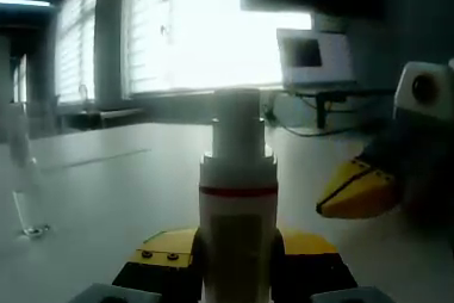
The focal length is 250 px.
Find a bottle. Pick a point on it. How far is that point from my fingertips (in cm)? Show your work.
Where the fingertips would meet: pixel (221, 219), depth ~ 12.4 cm
Bottle: pixel (238, 171), depth ~ 8.4 cm
Ahead = object depth - fingertip depth = 8.4 - 12.4 = -4.0 cm
Right of the fingertips ~ 0.7 cm
Down from the fingertips ~ -3.4 cm
Straight-line distance = sqrt(ahead**2 + right**2 + down**2) = sqrt((-4.0)**2 + 0.7**2 + (-3.4)**2) = 5.3 cm
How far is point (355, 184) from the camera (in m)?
0.153
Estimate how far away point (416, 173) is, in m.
0.143
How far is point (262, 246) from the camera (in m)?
0.086
